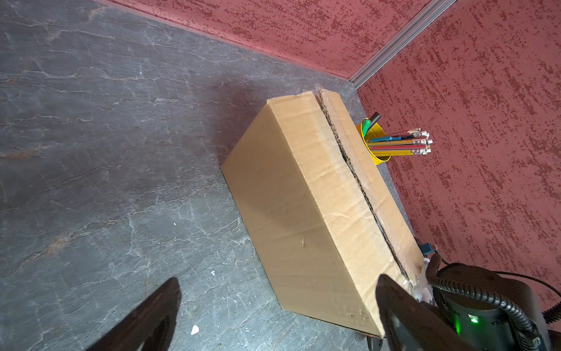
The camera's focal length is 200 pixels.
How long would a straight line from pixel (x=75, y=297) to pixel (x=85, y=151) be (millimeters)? 151 millimetres.
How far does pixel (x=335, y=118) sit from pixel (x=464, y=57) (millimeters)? 536 millimetres.
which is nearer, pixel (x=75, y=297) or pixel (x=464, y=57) Pixel (x=75, y=297).
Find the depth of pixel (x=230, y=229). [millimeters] 299 millimetres.
